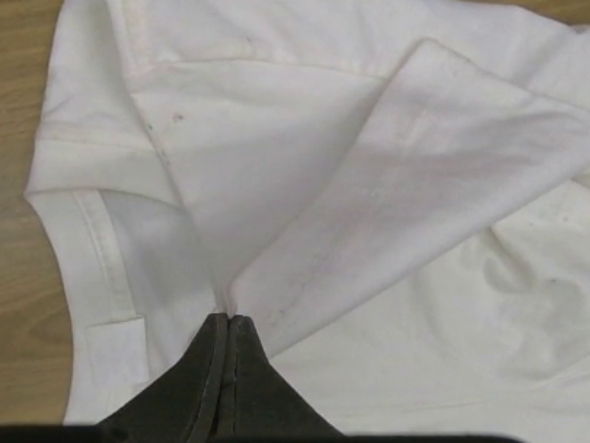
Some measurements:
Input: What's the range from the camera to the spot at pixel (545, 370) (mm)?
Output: approx. 300 millimetres
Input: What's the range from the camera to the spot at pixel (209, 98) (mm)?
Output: approx. 251 millimetres
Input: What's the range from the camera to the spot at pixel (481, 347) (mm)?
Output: approx. 292 millimetres
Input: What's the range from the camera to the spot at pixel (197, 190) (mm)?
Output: approx. 255 millimetres
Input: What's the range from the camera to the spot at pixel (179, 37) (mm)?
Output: approx. 243 millimetres
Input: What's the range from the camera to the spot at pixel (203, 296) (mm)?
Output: approx. 262 millimetres
